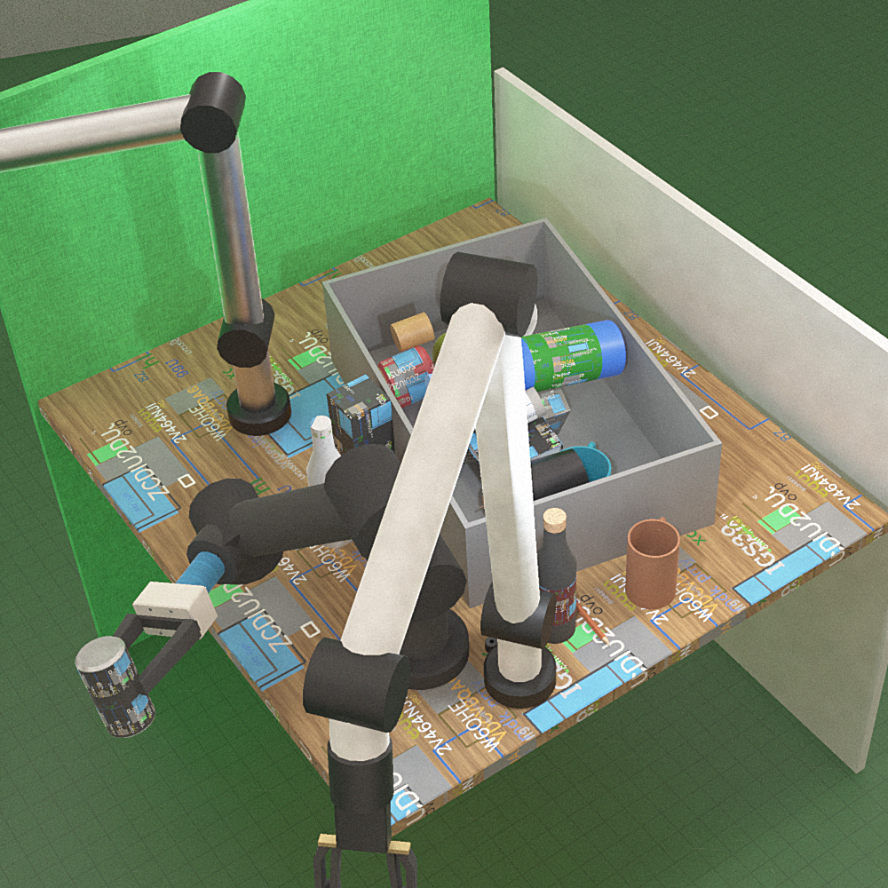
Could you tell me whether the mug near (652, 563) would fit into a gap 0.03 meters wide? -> nope
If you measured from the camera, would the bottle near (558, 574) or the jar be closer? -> the bottle
